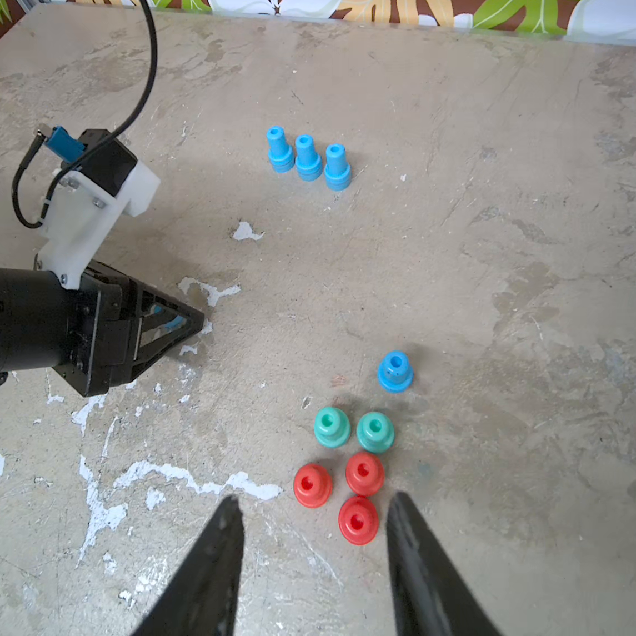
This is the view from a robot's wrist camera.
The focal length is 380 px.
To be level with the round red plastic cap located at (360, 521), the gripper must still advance 3.4 in.
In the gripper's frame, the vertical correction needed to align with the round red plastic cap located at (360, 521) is 5.0 in down.
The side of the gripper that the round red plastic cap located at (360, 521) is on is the right.
